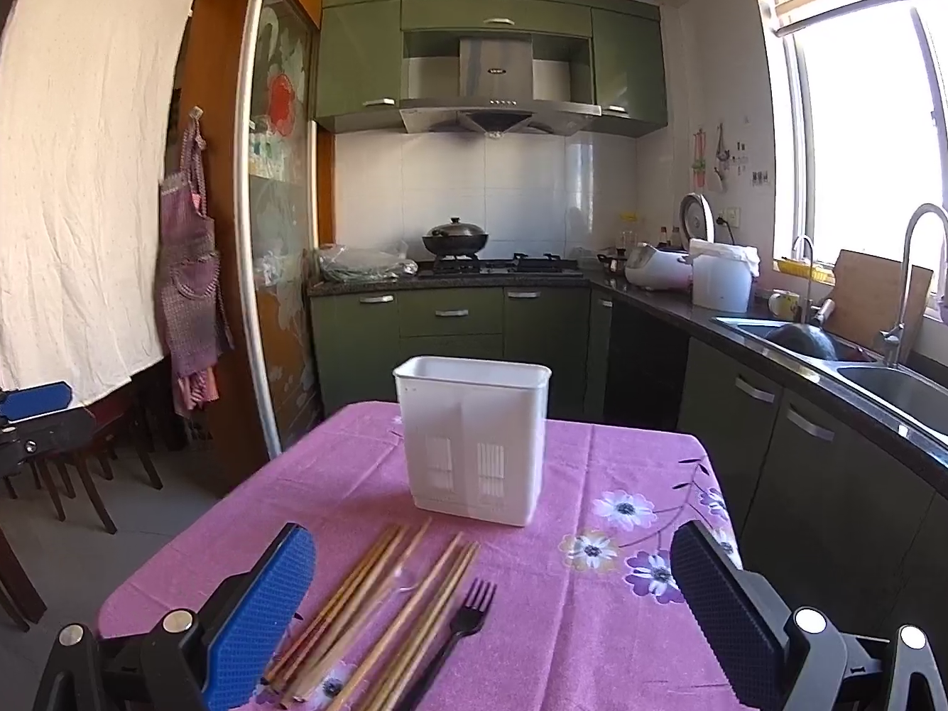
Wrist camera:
The white slotted utensil holder has a width of 13.9 cm.
Of the white slotted utensil holder and the pink cloth, the shallower in depth is the pink cloth.
The picture puts the black plastic fork at a depth of 29.4 cm.
